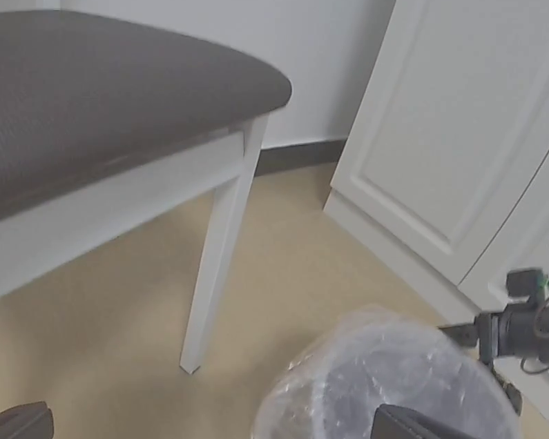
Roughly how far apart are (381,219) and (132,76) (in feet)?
2.477

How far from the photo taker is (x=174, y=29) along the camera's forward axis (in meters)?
0.635

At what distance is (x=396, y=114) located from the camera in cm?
76.7

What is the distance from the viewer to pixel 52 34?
243 mm

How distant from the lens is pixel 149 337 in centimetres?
53.6

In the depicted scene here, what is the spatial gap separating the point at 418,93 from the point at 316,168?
1.783 feet

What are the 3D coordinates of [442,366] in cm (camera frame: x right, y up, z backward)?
(18.2, -15.1, -35.2)

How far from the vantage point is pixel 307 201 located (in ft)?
3.376

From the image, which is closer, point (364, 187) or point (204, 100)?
point (204, 100)

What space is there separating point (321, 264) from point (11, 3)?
2.566 ft

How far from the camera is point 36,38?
22.1 cm

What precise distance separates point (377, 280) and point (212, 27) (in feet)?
2.177

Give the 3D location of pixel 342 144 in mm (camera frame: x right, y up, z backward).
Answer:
(245, 265, -1272)

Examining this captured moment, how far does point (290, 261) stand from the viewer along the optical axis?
31.31 inches

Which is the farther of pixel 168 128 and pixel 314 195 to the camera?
pixel 314 195

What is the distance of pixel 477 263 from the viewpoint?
699 mm

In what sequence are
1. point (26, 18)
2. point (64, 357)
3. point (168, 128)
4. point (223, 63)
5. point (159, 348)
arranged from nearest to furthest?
point (168, 128) → point (223, 63) → point (26, 18) → point (64, 357) → point (159, 348)

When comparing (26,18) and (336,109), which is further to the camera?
(336,109)

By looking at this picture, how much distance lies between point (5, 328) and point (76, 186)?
0.473m

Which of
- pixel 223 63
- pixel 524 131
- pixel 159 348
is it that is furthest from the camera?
pixel 524 131

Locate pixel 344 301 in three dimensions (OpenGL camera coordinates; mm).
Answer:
(148, -168, -742)

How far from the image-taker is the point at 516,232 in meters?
0.630

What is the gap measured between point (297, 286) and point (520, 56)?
1.985 feet
